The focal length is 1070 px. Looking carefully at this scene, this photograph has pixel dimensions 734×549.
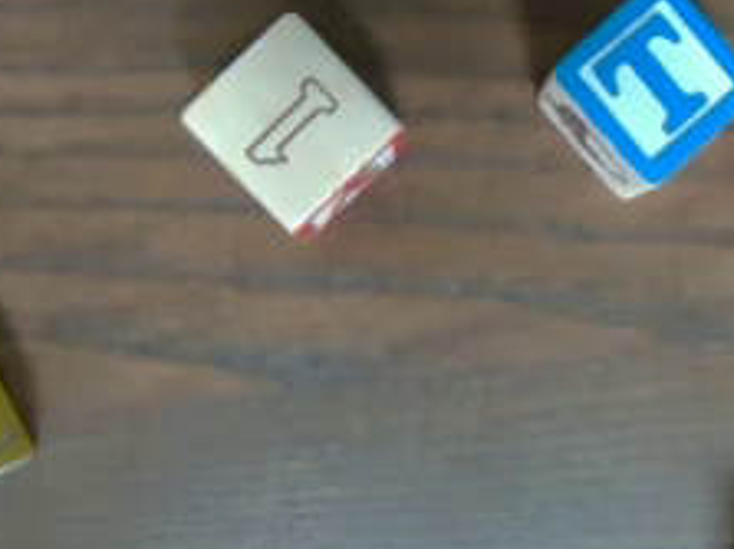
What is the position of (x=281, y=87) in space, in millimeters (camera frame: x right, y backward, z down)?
(-15, -208, -34)

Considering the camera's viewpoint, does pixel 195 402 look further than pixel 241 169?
Yes

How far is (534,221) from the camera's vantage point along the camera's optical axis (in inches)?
9.26

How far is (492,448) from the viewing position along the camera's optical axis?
0.770 ft

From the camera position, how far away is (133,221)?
0.240 meters

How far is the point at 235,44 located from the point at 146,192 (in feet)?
0.120

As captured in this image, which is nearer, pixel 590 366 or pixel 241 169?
pixel 241 169

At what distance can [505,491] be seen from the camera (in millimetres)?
234

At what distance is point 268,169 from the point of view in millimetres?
208

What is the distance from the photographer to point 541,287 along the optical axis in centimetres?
23.5

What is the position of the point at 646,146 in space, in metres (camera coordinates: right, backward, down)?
(0.054, -0.204, -0.025)

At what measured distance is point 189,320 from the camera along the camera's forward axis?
0.239 m

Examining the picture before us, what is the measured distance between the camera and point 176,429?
9.38 inches

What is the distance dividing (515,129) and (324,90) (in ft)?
0.161

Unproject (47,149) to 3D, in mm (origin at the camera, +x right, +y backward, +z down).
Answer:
(-66, -241, -26)

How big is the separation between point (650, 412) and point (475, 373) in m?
0.040

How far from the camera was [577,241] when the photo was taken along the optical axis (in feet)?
0.770

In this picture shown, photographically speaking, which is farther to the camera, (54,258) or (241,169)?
(54,258)

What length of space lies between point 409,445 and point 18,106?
0.109 meters

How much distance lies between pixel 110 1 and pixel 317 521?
119mm

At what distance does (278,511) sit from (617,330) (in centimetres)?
8.5
